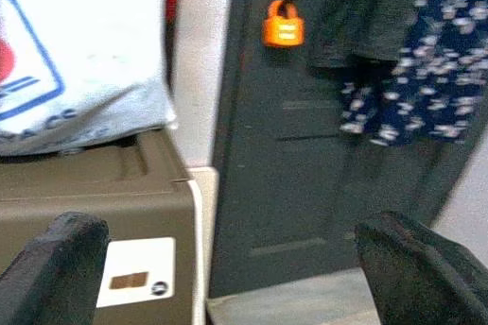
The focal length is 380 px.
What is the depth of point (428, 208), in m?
1.197
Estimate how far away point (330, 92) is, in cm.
83.2
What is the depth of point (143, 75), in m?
0.321
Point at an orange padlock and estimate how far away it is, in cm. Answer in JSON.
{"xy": [282, 25], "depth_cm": 67.6}
